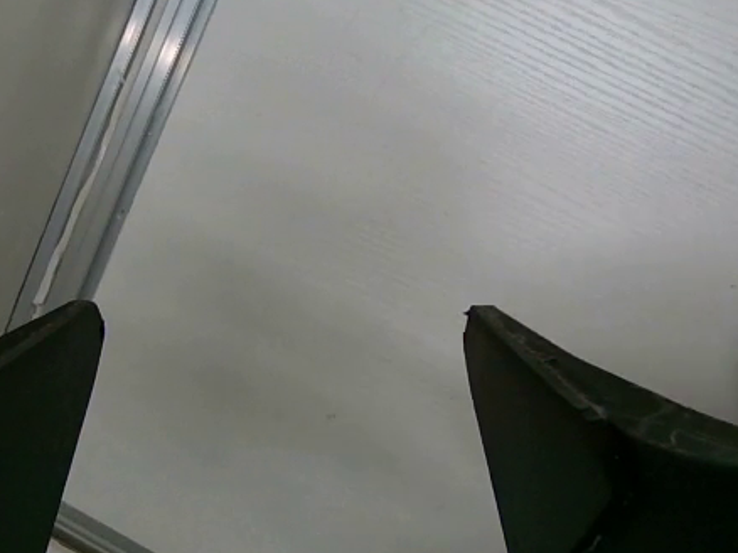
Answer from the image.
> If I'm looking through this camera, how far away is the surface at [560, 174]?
It's roughly 34.2 cm from the lens.
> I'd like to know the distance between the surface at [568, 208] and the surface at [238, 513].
Best guess: 25.4 cm.
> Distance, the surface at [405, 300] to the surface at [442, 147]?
Best guess: 8.3 cm.
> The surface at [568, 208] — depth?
Roughly 34.5 cm.
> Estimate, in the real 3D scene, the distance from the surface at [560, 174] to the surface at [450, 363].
approx 11.4 cm
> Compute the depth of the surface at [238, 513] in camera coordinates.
The surface at [238, 513] sits about 39.3 cm away.
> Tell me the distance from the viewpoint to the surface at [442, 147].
Around 34.5 cm.
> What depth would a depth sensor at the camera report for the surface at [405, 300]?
Roughly 36.1 cm from the viewpoint.
